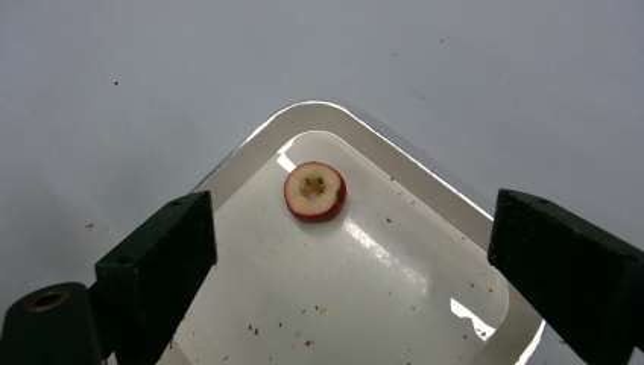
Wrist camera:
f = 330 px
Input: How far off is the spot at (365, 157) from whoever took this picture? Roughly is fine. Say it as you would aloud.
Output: seventeen centimetres
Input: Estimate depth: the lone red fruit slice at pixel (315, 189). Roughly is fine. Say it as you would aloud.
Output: sixteen centimetres
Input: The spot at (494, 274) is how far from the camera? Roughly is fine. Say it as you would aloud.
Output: fourteen centimetres
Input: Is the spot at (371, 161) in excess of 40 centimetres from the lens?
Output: no
